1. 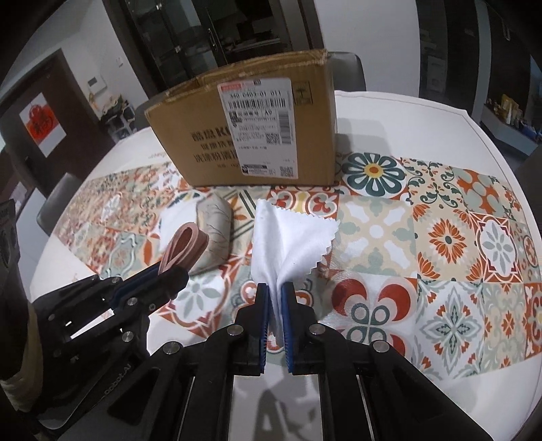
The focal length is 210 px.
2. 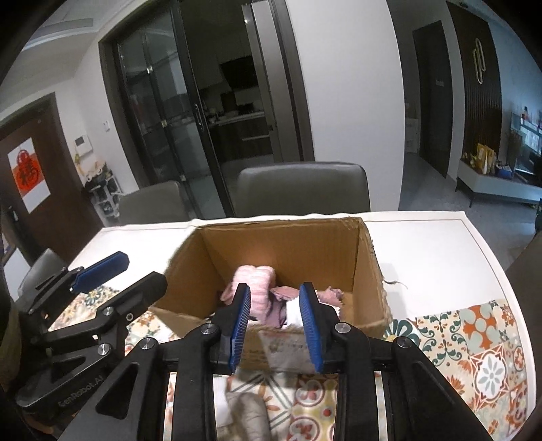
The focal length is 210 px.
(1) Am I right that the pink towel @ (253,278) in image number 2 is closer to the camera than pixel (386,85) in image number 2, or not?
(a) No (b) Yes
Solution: (b) Yes
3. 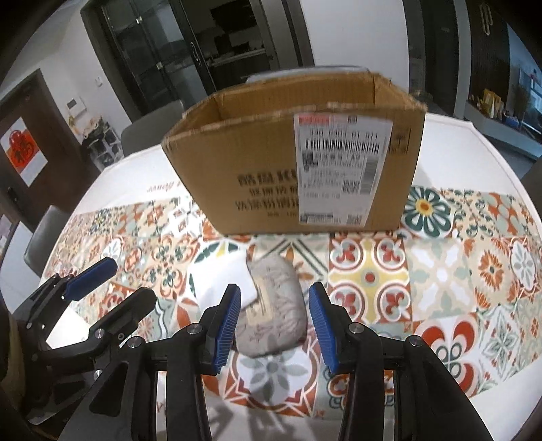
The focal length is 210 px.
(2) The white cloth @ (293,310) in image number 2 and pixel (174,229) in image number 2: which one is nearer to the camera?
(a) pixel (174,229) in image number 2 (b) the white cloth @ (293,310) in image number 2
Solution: (b) the white cloth @ (293,310) in image number 2
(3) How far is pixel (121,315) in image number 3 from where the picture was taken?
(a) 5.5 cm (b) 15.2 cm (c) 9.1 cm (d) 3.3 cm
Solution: (c) 9.1 cm
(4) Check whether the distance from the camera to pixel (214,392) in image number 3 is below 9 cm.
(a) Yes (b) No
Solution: (b) No
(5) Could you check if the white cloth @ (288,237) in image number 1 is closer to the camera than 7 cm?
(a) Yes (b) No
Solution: (b) No
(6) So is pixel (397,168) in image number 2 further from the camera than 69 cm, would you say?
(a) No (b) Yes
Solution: (b) Yes
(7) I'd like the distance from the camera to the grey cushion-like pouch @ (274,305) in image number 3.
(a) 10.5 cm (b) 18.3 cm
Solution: (b) 18.3 cm
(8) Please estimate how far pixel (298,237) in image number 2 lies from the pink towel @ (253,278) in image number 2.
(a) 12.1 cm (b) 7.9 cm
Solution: (b) 7.9 cm
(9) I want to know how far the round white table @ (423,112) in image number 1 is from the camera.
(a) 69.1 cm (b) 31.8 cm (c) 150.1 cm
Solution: (b) 31.8 cm
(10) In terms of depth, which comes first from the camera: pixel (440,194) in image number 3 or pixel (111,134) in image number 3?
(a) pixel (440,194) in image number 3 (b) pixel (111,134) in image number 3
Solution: (a) pixel (440,194) in image number 3
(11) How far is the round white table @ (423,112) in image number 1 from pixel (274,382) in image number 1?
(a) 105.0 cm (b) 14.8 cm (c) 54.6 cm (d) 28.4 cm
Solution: (c) 54.6 cm
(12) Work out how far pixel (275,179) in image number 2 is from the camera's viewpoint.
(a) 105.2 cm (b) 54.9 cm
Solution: (b) 54.9 cm
